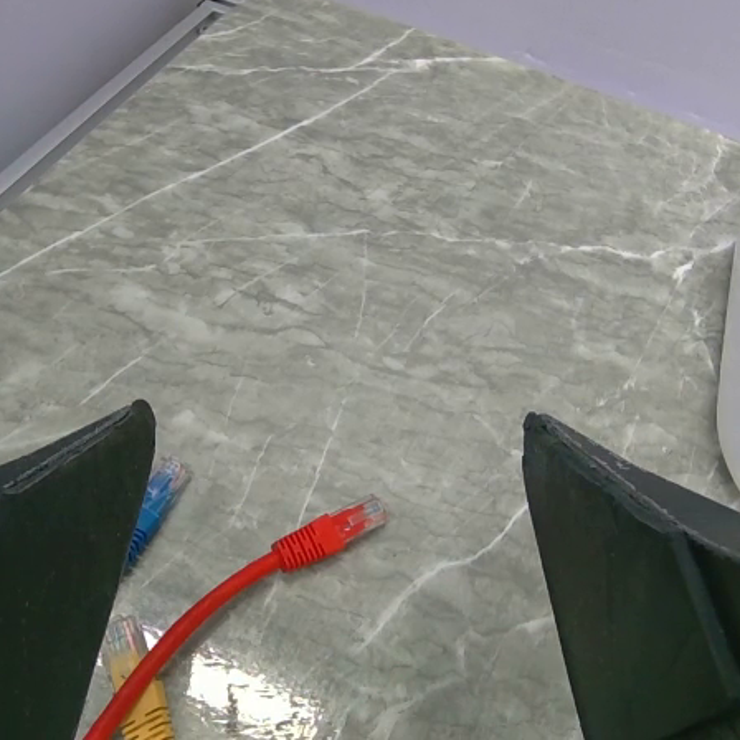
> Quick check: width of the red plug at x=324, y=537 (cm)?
1.3 centimeters
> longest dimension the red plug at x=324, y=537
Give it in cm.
Around 4.2 centimeters, longest side.
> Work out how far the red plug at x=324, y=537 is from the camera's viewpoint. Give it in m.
Somewhere near 0.223 meters.
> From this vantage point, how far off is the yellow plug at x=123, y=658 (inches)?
That's 7.9 inches.
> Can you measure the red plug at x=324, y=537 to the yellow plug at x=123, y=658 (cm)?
Best guess: 7.3 centimeters.
